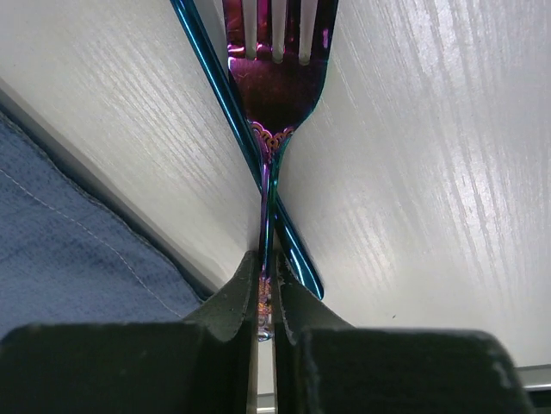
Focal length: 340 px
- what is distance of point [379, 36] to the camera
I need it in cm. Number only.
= 8.3
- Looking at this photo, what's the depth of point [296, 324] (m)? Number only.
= 0.073
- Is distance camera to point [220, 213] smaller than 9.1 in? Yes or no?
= Yes
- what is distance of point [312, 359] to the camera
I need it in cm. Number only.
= 3.2
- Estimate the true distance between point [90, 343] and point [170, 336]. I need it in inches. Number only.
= 0.3
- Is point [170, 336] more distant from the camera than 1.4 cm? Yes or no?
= Yes
